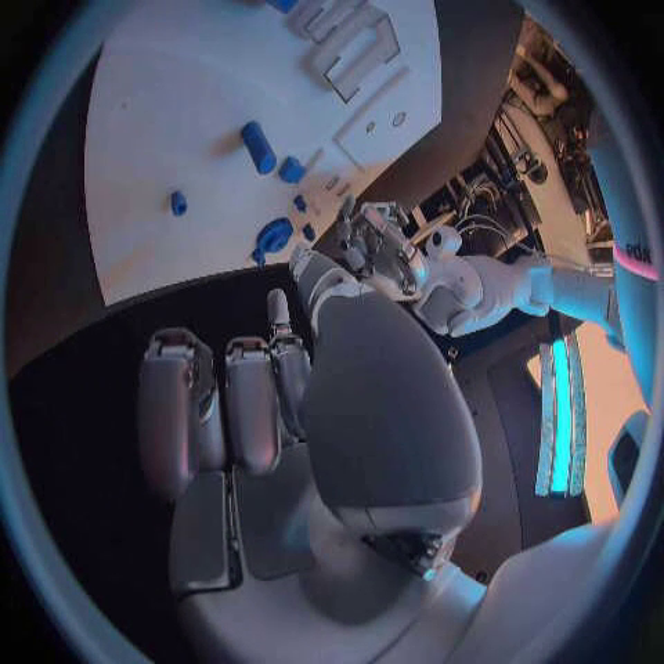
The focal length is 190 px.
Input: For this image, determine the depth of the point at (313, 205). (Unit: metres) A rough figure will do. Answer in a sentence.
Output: That's 0.27 m.
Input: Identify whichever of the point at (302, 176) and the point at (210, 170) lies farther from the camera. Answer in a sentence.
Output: The point at (302, 176) is deeper.
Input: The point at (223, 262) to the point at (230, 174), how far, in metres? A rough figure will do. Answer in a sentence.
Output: My estimate is 0.14 m.
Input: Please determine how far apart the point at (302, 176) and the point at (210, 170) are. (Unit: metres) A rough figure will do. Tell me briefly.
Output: Around 0.10 m.
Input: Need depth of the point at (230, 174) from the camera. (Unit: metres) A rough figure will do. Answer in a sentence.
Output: Its depth is about 0.13 m.
